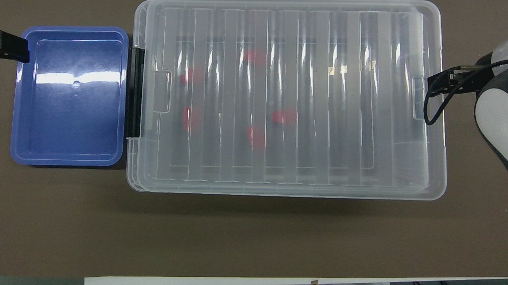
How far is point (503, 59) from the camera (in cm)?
48.4
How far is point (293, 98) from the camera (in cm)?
68.0
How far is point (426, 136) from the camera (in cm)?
67.1
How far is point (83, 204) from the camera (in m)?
0.821
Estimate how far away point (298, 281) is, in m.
0.813
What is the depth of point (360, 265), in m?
0.813
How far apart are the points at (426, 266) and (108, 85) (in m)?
0.866
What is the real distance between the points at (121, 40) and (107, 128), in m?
0.216
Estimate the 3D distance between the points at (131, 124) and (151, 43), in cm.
16.6
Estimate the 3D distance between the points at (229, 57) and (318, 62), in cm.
17.6
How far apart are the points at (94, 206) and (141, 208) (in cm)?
10.9
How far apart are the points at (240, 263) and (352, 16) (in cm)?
60.4
